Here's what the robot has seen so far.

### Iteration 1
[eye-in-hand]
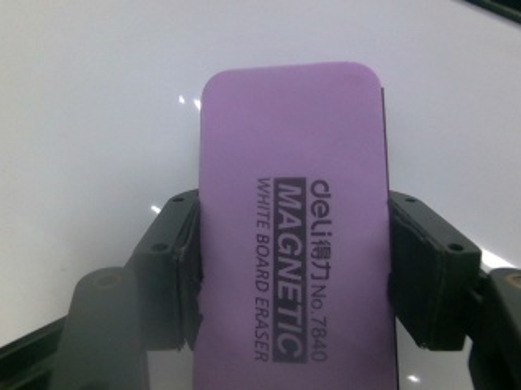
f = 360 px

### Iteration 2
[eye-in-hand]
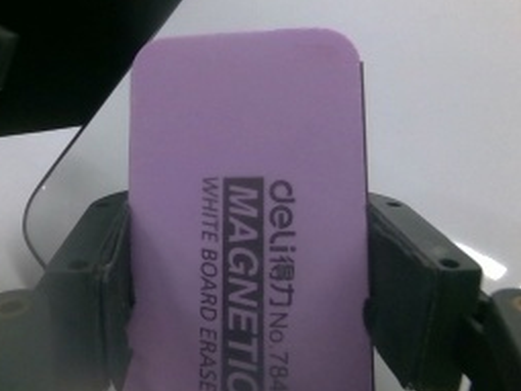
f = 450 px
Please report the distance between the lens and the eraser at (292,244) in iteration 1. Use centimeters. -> 8.1 centimeters.
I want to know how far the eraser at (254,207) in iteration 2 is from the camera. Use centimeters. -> 8.3 centimeters.
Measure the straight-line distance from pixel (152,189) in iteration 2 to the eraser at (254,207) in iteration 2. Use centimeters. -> 2.0 centimeters.
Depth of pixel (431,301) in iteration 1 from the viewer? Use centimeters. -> 6.6 centimeters.
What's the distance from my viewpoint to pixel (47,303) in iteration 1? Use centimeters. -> 12.9 centimeters.
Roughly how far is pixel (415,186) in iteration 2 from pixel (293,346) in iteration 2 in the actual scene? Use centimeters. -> 12.0 centimeters.
